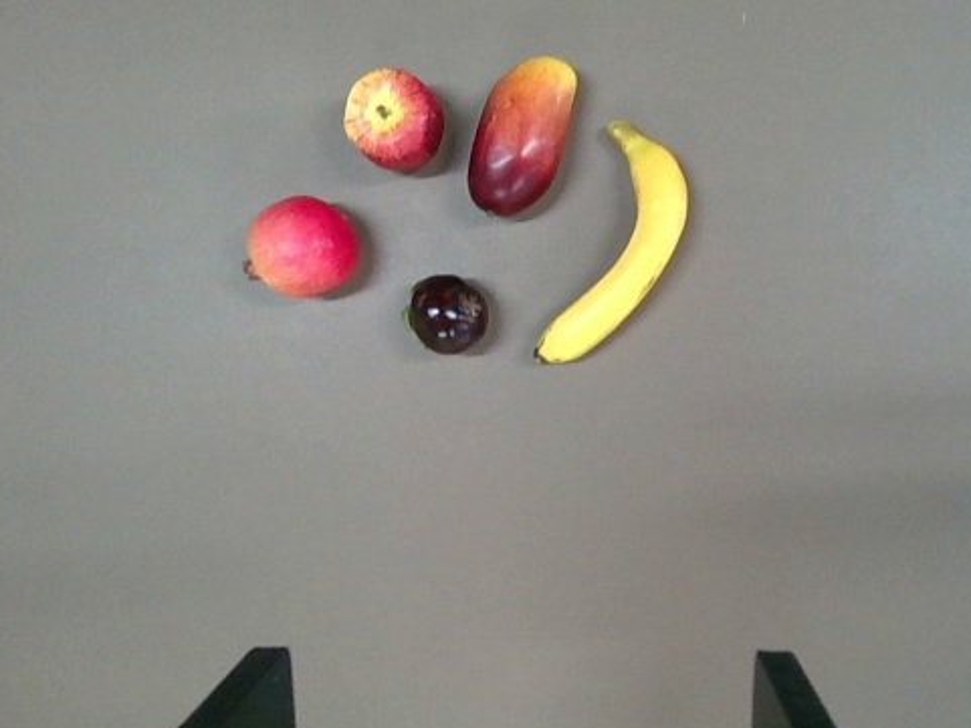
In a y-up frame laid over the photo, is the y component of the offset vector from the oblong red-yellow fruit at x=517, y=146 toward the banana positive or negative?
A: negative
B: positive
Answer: A
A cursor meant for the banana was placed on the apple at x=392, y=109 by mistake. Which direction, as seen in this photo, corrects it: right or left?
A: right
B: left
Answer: A
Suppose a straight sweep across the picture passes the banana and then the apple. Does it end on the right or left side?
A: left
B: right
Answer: A
